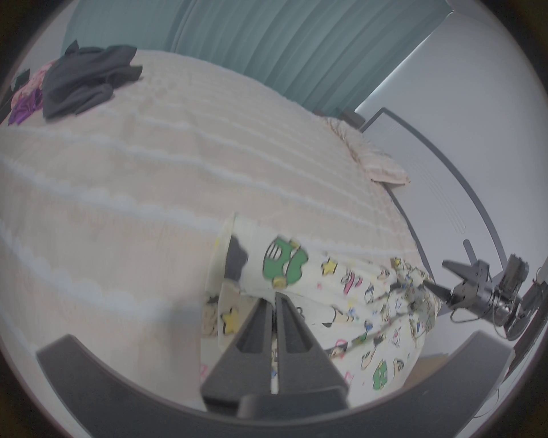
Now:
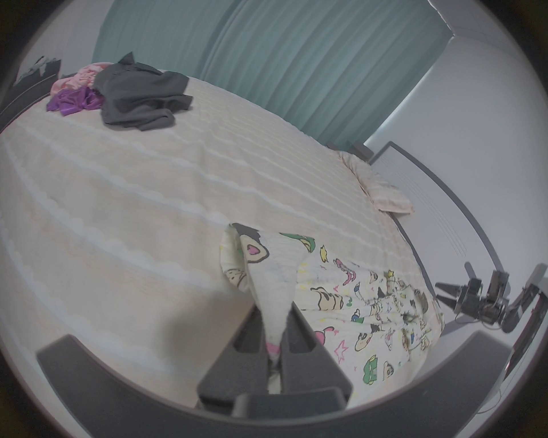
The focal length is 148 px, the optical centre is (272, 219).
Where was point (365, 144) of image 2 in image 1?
[356, 111]
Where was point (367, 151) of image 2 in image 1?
[358, 118]
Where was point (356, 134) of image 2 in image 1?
[346, 101]
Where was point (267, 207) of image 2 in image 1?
[206, 177]
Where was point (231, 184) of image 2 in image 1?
[157, 153]
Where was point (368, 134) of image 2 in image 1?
[359, 101]
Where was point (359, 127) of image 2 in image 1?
[348, 93]
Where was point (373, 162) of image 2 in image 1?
[364, 129]
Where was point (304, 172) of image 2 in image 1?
[276, 134]
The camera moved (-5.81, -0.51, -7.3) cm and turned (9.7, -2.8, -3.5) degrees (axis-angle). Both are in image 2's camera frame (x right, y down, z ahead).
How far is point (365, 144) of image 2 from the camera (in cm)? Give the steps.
In image 1: (356, 111)
Lens distortion: too large to triangulate
Depth by eye ≈ 139.0 cm
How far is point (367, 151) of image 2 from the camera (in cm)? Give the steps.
In image 1: (358, 118)
Lens distortion: too large to triangulate
Depth by eye ≈ 128.9 cm
